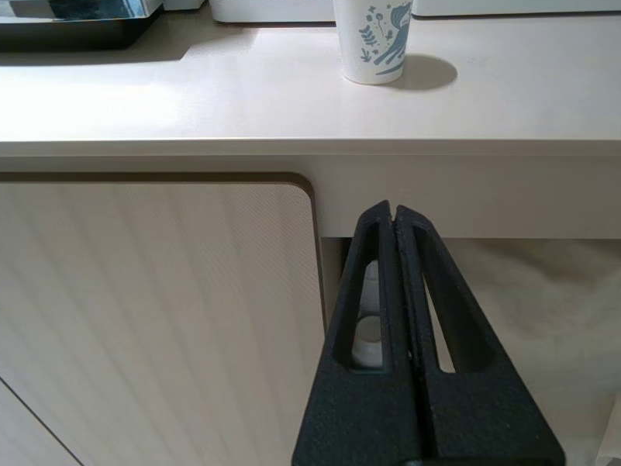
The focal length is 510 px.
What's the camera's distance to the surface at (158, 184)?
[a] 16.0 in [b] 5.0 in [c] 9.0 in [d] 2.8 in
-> a
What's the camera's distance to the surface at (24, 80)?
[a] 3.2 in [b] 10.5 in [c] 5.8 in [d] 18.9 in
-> d
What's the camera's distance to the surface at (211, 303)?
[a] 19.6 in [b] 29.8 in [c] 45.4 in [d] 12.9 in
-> a
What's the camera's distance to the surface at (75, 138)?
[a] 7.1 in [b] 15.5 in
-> b
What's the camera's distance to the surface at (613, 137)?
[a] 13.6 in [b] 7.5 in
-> a
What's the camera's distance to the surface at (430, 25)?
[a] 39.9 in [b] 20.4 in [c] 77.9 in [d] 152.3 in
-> b
